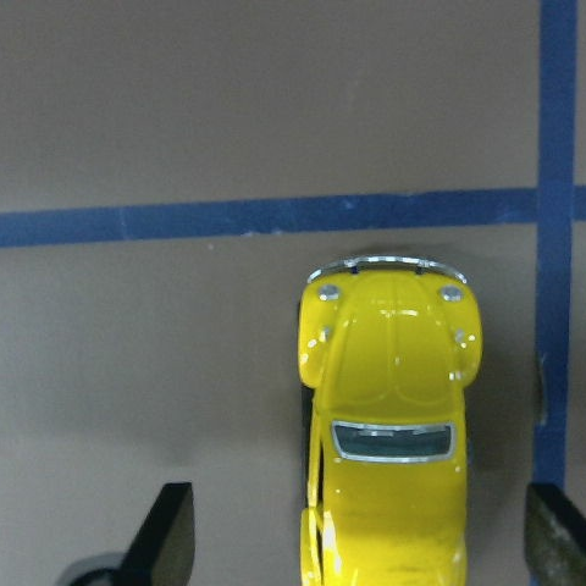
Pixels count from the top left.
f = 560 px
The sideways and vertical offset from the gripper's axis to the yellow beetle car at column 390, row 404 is 7 mm to the right and 32 mm up.
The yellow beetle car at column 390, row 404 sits 142 mm from the camera.
